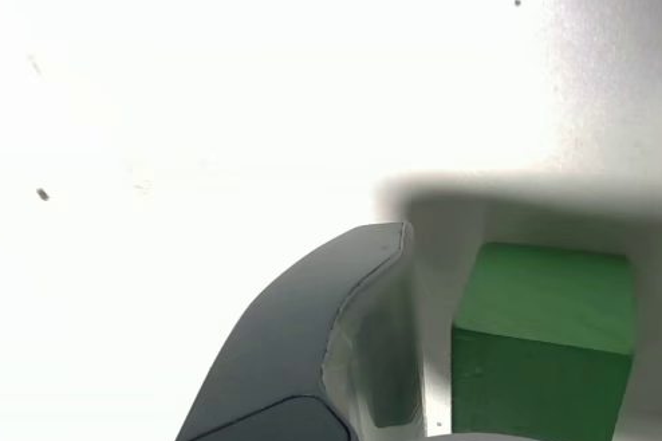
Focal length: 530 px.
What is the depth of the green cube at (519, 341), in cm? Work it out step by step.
Actual span ≈ 3.8 cm
Edge pixels: (454, 332), (631, 358)
Span in the image = √((631 − 454)² + (358 − 332)²) = 179 px
Depth = focal length × actual span ÷ span in the image = 530 × 3.8 ÷ 179 = 11.3 cm
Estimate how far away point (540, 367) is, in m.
0.12
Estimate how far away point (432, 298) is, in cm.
16.6
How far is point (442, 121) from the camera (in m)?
0.13
